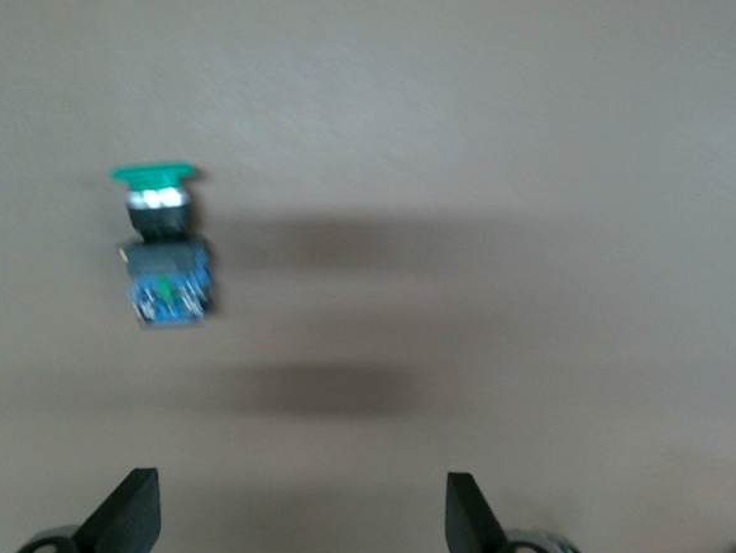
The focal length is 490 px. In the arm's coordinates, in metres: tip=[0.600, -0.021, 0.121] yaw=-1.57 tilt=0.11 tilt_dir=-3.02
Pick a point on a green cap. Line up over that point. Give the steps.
Green cap: at (163, 176)
Spot straight below the gripper: (316, 361)
Gap right in the image ≈ -0.071 m
Gap up in the image ≈ 0.104 m
Image right, in the arm's axes = (cos(yaw), sin(yaw)) = (cos(-1.57), sin(-1.57)) = (0.001, -1.000)
Image up, in the arm's axes = (-sin(yaw), cos(yaw)) = (1.000, 0.001)
Move = gap right * image right + gap up * image up = -0.071 * (0.001, -1.000) + 0.104 * (1.000, 0.001) = (0.104, 0.071) m
Target = tip + move = (0.600, -0.021) + (0.104, 0.071) = (0.704, 0.050) m
Distance to move = sqrt(0.104^2 + 0.071^2) = 0.126 m
Lined up before moving (within 0.02 m)? 0.126 >= 0.02, so no
